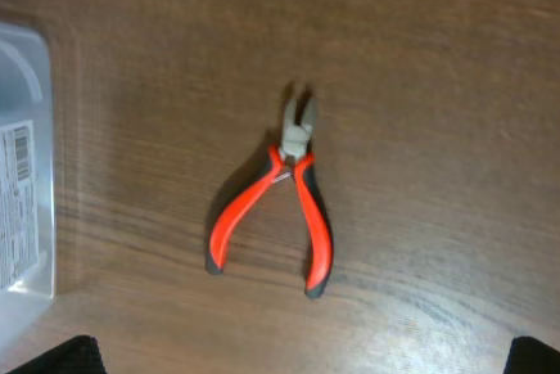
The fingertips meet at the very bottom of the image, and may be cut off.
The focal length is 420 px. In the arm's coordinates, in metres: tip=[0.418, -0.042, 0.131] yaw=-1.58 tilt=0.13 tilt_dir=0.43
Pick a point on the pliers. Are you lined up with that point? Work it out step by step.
Pliers: at (289, 157)
Where the gripper would land: (317, 195)
Offset right in the image ≈ -0.015 m
Offset up in the image ≈ 0.021 m
Image right, in the arm's axes = (cos(yaw), sin(yaw)) = (cos(-1.58), sin(-1.58)) = (-0.009, -1.000)
Image up, in the arm's axes = (-sin(yaw), cos(yaw)) = (1.000, -0.009)
Move = offset right × image right + offset up × image up = -0.015 × (-0.009, -1.000) + 0.021 × (1.000, -0.009) = (0.021, 0.015) m
New position = tip + move = (0.418, -0.042) + (0.021, 0.015) = (0.439, -0.027) m
Length of the move = √(0.021² + 0.015²) = 0.026 m
Lined up (within 0.02 m)? 0.026 ≥ 0.02, so no
